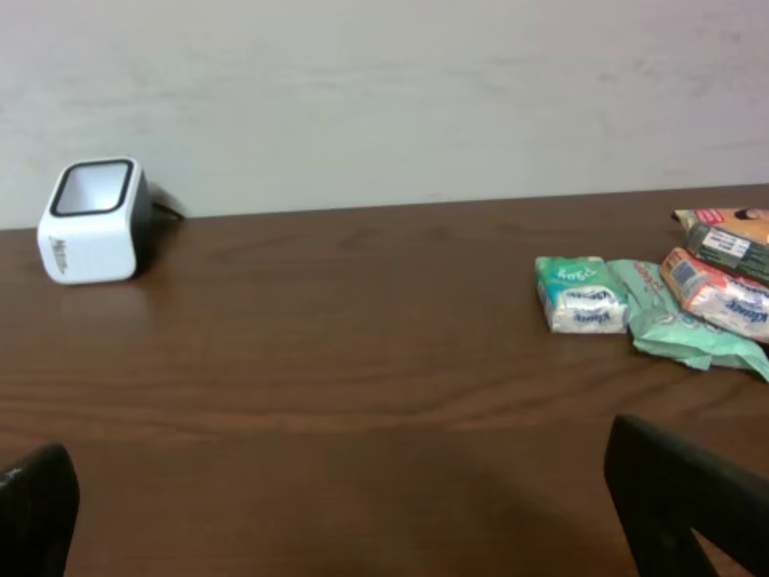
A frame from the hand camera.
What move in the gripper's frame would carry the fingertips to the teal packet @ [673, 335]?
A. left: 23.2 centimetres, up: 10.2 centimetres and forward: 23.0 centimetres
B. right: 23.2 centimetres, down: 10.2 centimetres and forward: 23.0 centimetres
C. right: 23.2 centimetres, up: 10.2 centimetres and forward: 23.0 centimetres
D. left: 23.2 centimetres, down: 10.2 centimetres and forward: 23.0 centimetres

B

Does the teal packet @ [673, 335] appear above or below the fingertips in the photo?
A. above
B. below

A

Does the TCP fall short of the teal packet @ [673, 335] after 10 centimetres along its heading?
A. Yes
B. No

A

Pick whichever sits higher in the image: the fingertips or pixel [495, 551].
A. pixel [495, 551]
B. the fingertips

B

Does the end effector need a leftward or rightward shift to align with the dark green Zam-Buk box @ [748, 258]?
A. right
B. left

A

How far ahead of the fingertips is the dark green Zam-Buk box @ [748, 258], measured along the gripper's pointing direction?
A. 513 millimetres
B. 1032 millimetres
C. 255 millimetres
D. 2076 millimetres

C

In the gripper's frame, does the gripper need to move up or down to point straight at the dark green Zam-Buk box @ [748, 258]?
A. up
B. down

B

